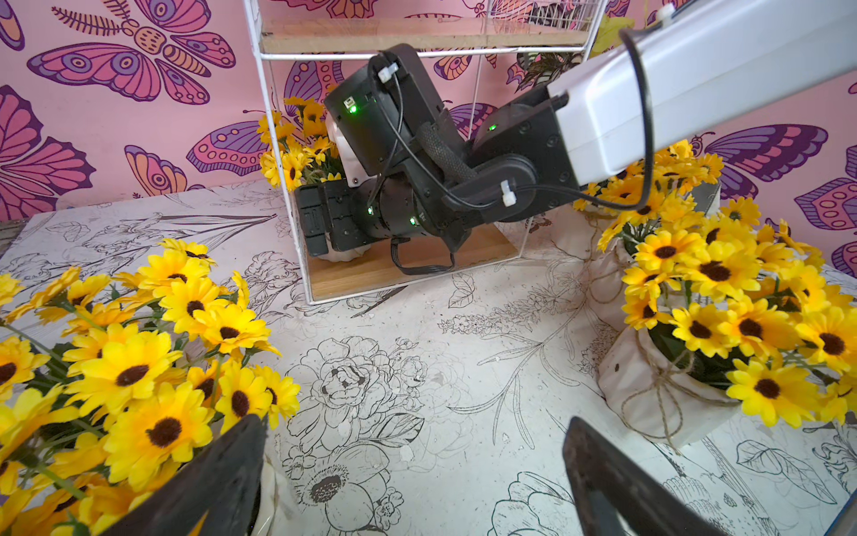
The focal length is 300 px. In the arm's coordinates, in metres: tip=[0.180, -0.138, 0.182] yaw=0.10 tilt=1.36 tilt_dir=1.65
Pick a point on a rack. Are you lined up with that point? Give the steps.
Rack: at (275, 36)
Where the gripper would land, going straight down: below the picture
Gap right in the picture ≈ -0.103 m
Gap up in the picture ≈ 0.218 m
Picture right, in the arm's axes = (cos(yaw), sin(yaw)) = (cos(0.10), sin(0.10)) = (0.995, 0.100)
Picture up, in the arm's axes = (-sin(yaw), cos(yaw)) = (-0.100, 0.995)
Move = gap right * picture right + gap up * picture up = -0.103 * (0.995, 0.100) + 0.218 * (-0.100, 0.995) = (-0.124, 0.207) m
Goal = tip + move = (0.180, -0.138) + (-0.124, 0.207) = (0.056, 0.069) m
Distance to move = sqrt((-0.124)^2 + 0.207^2) = 0.241 m
Lined up (within 0.02 m)? 0.241 >= 0.02, so no
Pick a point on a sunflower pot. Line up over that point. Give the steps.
Sunflower pot: at (694, 406)
Where the gripper would land, going straight down: below the picture
Gap right in the picture ≈ 0.221 m
Gap up in the picture ≈ 0.069 m
Picture right, in the arm's axes = (cos(yaw), sin(yaw)) = (cos(0.10), sin(0.10)) = (0.995, 0.100)
Picture up, in the arm's axes = (-sin(yaw), cos(yaw)) = (-0.100, 0.995)
Move = gap right * picture right + gap up * picture up = 0.221 * (0.995, 0.100) + 0.069 * (-0.100, 0.995) = (0.213, 0.091) m
Goal = tip + move = (0.180, -0.138) + (0.213, 0.091) = (0.393, -0.047) m
Distance to move = sqrt(0.213^2 + 0.091^2) = 0.232 m
Already lined up (within 0.02 m)? 0.232 >= 0.02, so no
